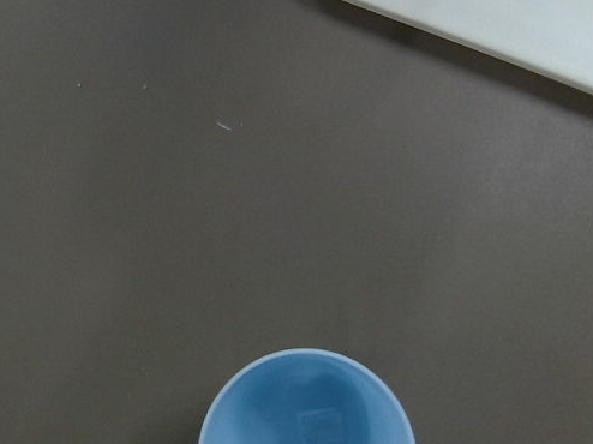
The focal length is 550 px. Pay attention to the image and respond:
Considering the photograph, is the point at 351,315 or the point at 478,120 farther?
the point at 478,120

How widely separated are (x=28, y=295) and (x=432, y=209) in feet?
0.719

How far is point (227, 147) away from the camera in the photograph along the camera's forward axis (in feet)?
1.000

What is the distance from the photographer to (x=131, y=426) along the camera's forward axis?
0.901 feet

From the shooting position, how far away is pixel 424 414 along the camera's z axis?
280 mm

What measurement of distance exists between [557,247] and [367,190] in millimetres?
102

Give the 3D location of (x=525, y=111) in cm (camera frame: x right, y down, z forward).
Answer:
(12.6, -6.1, 31.2)

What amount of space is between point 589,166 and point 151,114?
241mm

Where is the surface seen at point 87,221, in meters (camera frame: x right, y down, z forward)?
(-0.113, 0.000, 0.295)

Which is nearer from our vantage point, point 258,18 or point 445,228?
point 445,228

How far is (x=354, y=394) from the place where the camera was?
26.1 cm

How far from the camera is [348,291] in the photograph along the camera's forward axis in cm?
29.1

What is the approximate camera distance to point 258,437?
0.269 meters

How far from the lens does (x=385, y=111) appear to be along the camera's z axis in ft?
1.020

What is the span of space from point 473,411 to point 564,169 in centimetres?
13.6

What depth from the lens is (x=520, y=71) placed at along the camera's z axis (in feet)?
1.041

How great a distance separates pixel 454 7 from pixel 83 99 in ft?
0.718

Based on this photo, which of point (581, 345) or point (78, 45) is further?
point (78, 45)

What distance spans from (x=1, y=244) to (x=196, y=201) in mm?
107

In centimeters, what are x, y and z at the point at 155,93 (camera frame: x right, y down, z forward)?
(-8.0, -7.3, 31.0)

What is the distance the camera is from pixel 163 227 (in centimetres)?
29.5
